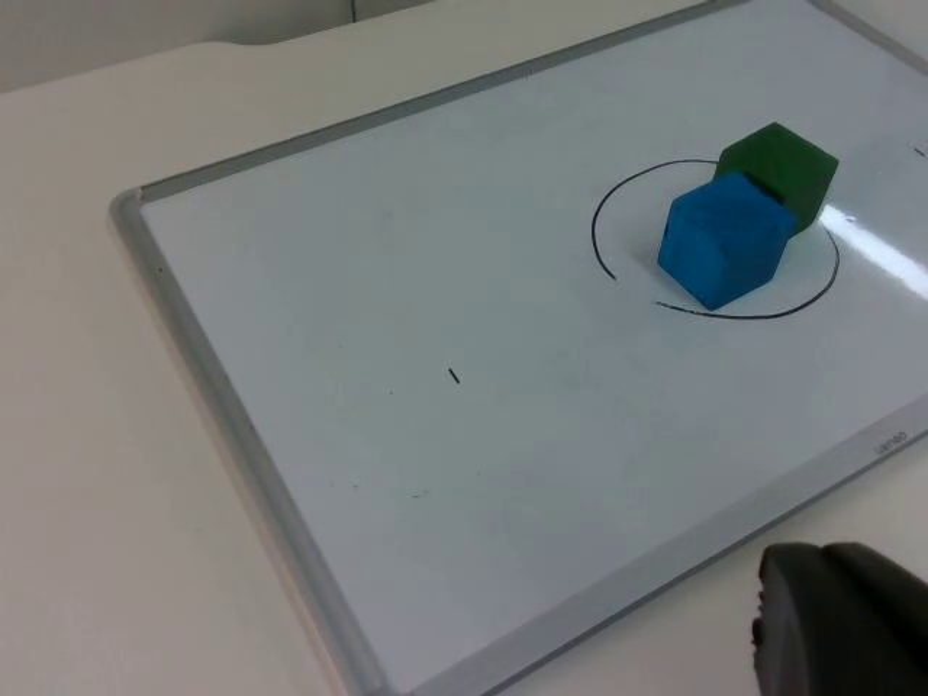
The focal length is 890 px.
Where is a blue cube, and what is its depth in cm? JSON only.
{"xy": [730, 231], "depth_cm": 48.1}
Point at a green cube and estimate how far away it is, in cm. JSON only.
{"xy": [775, 158], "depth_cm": 51.9}
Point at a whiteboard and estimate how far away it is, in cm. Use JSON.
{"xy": [495, 445], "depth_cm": 45.2}
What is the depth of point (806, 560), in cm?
11.1
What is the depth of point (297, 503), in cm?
43.0
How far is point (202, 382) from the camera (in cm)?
47.9
